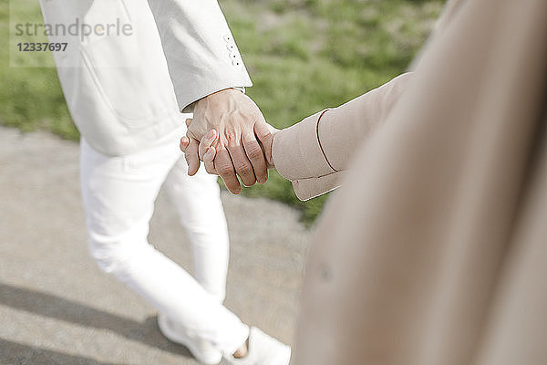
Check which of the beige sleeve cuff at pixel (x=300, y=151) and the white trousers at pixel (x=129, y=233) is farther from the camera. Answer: The white trousers, I'd say.
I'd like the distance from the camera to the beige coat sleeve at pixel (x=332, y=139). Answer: Around 1.68 meters.
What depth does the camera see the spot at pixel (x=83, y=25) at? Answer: The camera is 2.06 meters from the spot at pixel (x=83, y=25).
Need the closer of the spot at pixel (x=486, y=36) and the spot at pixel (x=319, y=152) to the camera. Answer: The spot at pixel (x=486, y=36) is the nearer one.
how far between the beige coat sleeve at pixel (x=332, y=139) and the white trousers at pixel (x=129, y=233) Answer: That's roughly 0.80 meters.
